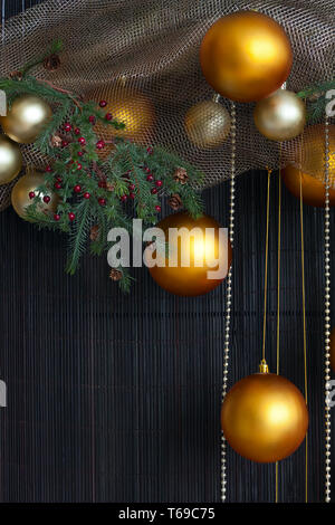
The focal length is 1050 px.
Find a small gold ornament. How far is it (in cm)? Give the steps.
Position in the image: (265, 417)
Opposite edges: (262, 362), (271, 461)
Apparent size = sqrt((271 - 262)**2 + (461 - 362)**2) = 99 px
Actual size ~ 9.0 cm
Depth = focal length * actual size / apparent size = 1050 * 9.0 / 99 = 95.5 cm
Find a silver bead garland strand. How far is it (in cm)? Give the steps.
Position in the image: (228, 299)
Opposite edges: (221, 500), (235, 105)
Apparent size = sqrt((235 - 221)**2 + (500 - 105)**2) = 395 px
Actual size ~ 38.9 cm
Depth = focal length * actual size / apparent size = 1050 * 38.9 / 395 = 103.4 cm
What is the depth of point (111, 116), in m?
0.942
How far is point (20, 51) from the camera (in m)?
1.004
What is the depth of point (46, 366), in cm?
110.9
